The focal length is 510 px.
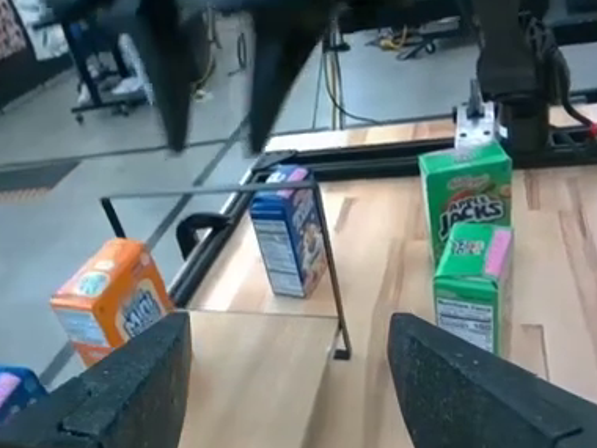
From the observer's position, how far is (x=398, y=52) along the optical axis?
4.137 m

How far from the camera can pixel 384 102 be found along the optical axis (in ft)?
10.983

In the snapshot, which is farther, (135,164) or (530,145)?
(135,164)

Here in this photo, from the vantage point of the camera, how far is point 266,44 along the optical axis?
24.1 centimetres

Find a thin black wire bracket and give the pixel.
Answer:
[335,280]

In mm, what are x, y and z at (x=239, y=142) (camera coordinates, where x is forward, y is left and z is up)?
(3280, 387, 523)

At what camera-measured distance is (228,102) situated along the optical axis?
3.987 meters

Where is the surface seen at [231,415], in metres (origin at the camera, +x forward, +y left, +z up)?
(0.377, 0.051, -0.146)

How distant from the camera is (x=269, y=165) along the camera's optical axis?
2.647ft

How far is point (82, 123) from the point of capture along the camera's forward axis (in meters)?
4.404

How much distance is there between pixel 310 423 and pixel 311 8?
273 millimetres

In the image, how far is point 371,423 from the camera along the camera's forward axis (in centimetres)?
40.3

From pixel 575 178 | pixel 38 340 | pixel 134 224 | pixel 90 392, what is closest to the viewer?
pixel 90 392

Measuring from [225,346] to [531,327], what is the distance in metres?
0.266

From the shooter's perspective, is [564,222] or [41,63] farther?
[41,63]

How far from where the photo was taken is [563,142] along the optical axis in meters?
0.675

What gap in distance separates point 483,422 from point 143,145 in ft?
12.442

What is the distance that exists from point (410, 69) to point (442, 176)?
349.7 centimetres
